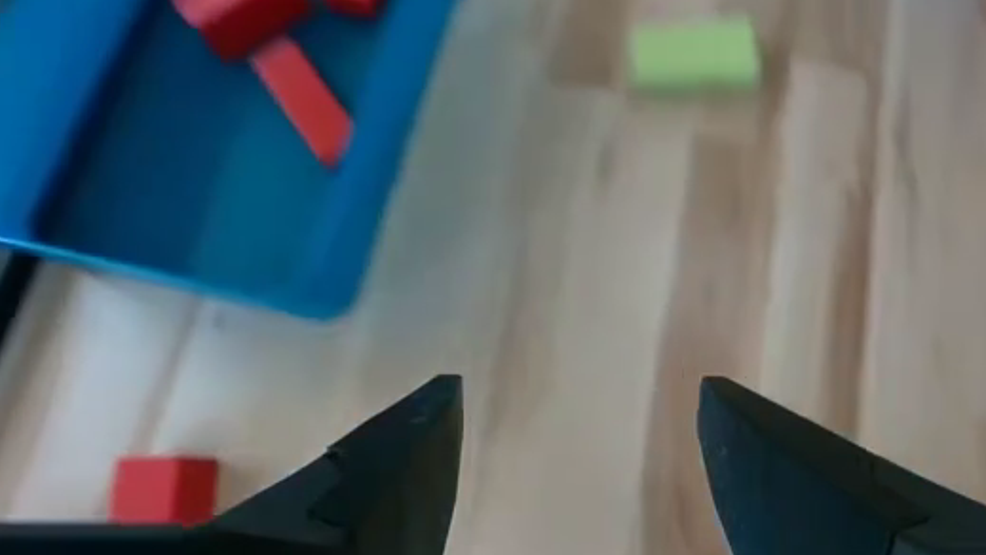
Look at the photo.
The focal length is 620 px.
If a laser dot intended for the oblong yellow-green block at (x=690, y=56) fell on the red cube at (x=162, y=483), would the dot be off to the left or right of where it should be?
Left
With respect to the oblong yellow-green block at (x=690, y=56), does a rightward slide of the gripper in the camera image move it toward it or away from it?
Toward it
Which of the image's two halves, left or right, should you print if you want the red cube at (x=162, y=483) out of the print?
Right
